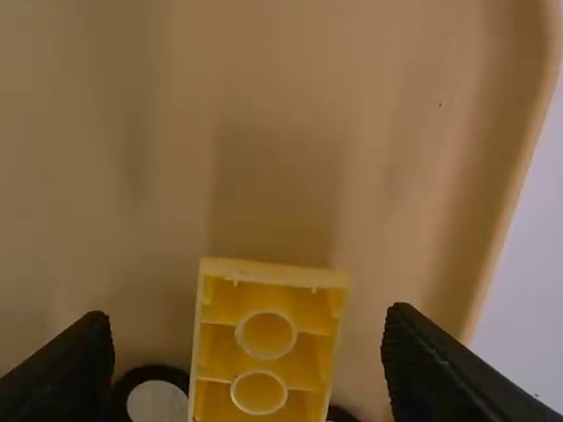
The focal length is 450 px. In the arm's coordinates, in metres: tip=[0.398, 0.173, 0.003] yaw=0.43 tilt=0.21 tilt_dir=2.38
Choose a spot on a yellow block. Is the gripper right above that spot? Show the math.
Yellow block: at (261, 362)
Going straight down, the gripper lands at: (249, 324)
Error right in the image ~ 0.003 m
Error up in the image ~ -0.011 m
Image right, in the arm's axes = (cos(yaw), sin(yaw)) = (cos(0.43), sin(0.43)) = (0.909, 0.417)
Image up, in the arm's axes = (-sin(yaw), cos(yaw)) = (-0.417, 0.909)
Move = error right * image right + error up * image up = 0.003 * (0.909, 0.417) + (-0.011) * (-0.417, 0.909) = (0.007, -0.009) m
Goal = tip + move = (0.398, 0.173) + (0.007, -0.009) = (0.405, 0.164) m
Distance to move = sqrt(0.007**2 + (-0.009)**2) = 0.011 m
Lined up (within 0.02 m)? 0.011 < 0.02, so yes
